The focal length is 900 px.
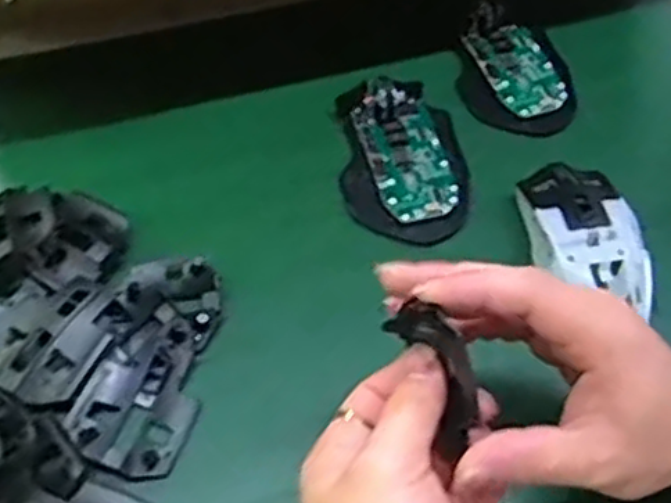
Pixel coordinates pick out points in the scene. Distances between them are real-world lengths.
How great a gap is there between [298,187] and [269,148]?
40 mm

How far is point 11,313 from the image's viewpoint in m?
0.48

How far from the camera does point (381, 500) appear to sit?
0.33 meters

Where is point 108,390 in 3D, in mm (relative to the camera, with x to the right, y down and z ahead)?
(-106, 66, 456)

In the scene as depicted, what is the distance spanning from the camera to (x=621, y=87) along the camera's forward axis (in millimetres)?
562

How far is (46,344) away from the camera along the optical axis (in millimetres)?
463

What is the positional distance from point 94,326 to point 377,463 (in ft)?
0.64

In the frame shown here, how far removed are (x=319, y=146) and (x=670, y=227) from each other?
0.22 metres

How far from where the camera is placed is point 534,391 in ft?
1.51

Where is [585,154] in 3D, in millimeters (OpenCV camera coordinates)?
(152, -59, 531)

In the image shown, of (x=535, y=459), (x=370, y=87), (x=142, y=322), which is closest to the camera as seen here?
(x=535, y=459)

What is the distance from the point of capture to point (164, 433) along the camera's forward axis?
45.6 cm

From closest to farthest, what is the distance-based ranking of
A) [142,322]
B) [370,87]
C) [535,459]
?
[535,459] → [142,322] → [370,87]

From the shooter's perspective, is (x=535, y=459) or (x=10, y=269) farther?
(x=10, y=269)

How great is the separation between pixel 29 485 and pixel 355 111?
26.6cm

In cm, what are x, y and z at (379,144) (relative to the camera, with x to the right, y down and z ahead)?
(2.7, -6.4, 53.6)

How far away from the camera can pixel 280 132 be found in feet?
1.88

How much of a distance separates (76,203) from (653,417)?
12.76 inches

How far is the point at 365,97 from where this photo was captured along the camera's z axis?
0.55 m

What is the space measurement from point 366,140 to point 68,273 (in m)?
0.18

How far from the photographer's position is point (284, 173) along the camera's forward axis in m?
0.55

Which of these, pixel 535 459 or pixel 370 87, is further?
pixel 370 87
